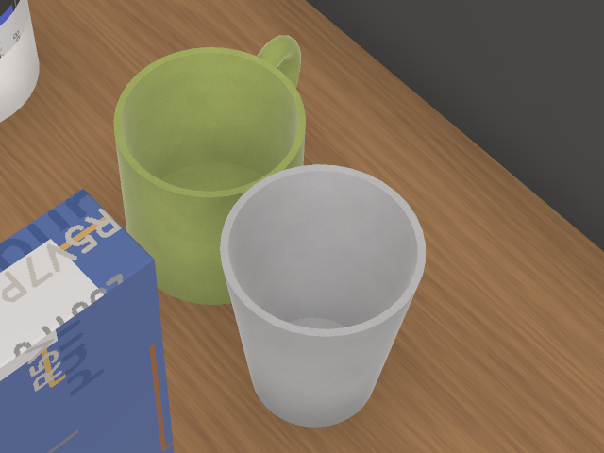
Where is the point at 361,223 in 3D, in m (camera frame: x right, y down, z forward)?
(0.023, -0.001, 0.552)

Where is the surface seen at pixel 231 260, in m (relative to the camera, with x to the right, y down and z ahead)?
(-0.026, 0.013, 0.523)

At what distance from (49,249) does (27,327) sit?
26 millimetres

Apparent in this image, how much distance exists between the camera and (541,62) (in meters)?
0.590

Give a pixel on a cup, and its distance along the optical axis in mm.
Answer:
[320, 278], 584 mm

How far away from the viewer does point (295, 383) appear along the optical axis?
0.539 metres

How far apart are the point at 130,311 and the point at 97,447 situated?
0.223 ft

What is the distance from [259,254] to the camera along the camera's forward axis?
0.556m

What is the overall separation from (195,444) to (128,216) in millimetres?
99

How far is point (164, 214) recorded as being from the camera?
56.2 centimetres

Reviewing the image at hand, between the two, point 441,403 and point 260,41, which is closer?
point 441,403

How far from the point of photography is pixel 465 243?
633 millimetres

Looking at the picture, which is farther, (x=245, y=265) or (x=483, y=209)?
(x=483, y=209)

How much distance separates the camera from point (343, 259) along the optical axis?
22.52 inches

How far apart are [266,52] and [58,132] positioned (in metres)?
0.120

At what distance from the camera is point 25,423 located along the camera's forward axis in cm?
41.8

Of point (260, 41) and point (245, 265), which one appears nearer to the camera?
point (245, 265)

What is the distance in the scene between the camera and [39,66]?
0.683 metres
